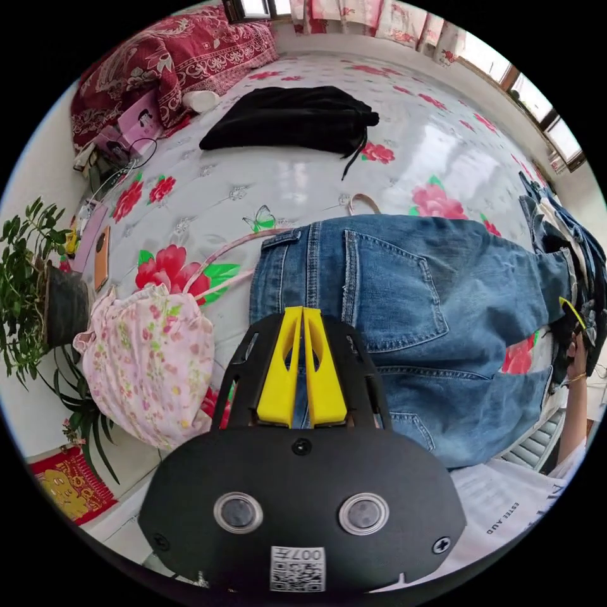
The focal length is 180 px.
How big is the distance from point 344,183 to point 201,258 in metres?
0.314

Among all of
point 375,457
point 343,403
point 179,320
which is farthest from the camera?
point 179,320

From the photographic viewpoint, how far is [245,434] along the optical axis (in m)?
0.049

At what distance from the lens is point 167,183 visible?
0.319 meters

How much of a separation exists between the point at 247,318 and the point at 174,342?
0.121 meters

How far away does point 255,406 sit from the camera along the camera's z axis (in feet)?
0.205

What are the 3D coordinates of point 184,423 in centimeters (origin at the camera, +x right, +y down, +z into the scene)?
(-17.3, 16.3, 18.8)

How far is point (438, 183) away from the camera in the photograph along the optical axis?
0.962 ft

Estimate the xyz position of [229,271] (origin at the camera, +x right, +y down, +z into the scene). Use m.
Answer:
(-0.132, -0.065, 0.290)

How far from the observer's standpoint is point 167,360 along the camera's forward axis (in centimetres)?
20.4

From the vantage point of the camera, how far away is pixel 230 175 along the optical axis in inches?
12.16

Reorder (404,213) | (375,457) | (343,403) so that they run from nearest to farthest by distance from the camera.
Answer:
(375,457), (343,403), (404,213)

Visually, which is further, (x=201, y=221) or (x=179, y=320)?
(x=201, y=221)

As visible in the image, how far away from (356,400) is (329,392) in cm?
1.2

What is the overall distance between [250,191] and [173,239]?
0.191 meters

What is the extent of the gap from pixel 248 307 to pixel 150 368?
19.3 centimetres

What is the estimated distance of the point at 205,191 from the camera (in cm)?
30.8

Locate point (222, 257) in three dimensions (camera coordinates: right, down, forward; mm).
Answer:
(-147, -92, 292)

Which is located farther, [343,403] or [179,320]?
[179,320]

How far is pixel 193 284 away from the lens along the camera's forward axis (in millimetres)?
289

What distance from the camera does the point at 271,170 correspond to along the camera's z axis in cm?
30.6

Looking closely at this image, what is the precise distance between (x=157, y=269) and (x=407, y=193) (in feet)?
1.814

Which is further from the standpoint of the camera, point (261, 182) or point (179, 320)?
point (261, 182)
